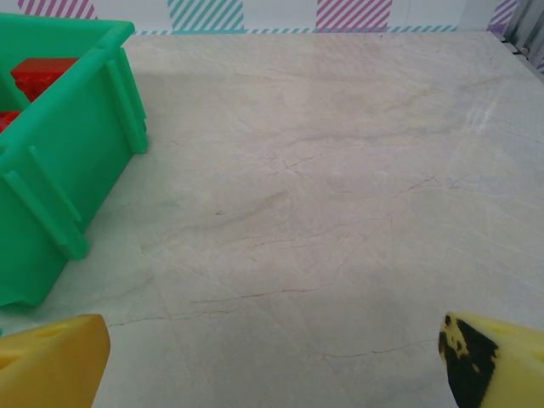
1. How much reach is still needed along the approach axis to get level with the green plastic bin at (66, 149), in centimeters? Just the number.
9.3
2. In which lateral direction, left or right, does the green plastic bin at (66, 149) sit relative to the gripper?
left
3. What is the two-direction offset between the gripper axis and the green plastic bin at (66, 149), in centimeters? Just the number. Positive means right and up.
-10.3, 2.4
